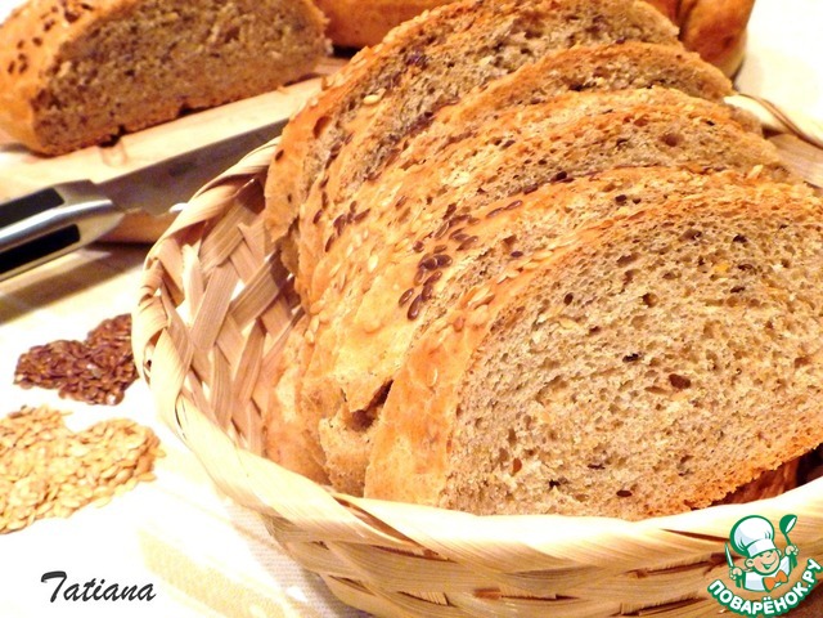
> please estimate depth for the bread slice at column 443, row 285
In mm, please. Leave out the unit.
241
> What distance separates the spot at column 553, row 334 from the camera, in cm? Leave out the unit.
23.7
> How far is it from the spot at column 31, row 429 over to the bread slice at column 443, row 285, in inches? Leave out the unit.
5.0
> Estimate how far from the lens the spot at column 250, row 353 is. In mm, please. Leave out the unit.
312
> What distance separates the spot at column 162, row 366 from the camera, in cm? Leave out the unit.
24.9
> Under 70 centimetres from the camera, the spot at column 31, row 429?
Yes.
